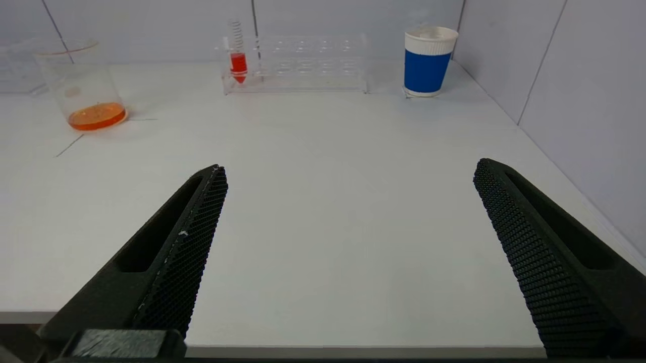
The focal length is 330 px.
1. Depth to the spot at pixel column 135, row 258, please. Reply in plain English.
The distance from the camera to the spot at pixel column 135, row 258 is 3.3 in.
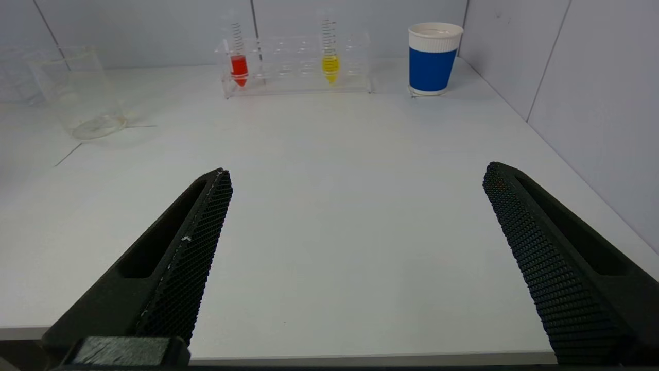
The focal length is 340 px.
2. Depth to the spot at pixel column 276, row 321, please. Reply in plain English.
The distance from the camera to the spot at pixel column 276, row 321 is 9.2 in.
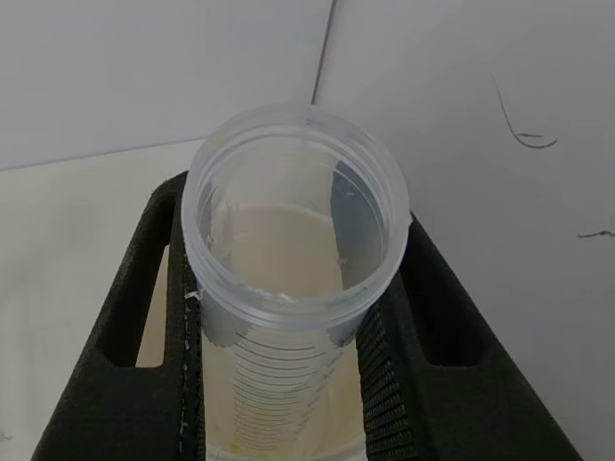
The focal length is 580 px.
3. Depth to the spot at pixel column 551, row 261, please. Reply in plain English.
The distance from the camera to the spot at pixel column 551, row 261 is 8.1 in.
